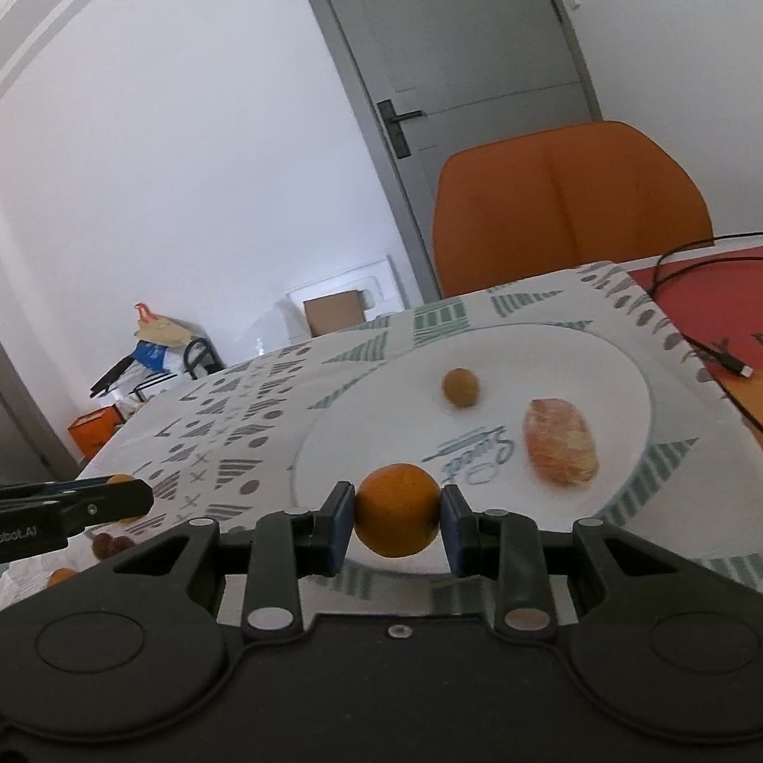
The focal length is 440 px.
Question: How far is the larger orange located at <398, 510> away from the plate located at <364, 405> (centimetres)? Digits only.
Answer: 18.4

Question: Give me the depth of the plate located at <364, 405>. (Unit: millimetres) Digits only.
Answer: 310

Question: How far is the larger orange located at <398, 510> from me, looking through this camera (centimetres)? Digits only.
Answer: 12.9

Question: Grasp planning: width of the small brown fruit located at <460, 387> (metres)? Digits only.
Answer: 0.026

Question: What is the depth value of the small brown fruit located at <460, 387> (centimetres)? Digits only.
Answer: 29.9

